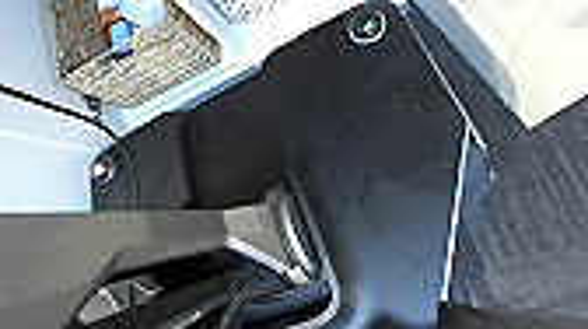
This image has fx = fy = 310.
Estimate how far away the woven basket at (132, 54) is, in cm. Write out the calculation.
Physical size ≈ 37.1 cm
Opposite edges: (57, 54), (218, 54)
Size in pixels = 218 − 57 = 161 px
Distance from the camera = focal length × physical size / size in pixels = 310 × 37.1 / 161 = 71.4 cm
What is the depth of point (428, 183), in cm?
38.2
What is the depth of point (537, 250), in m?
0.571
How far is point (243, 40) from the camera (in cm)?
76.5
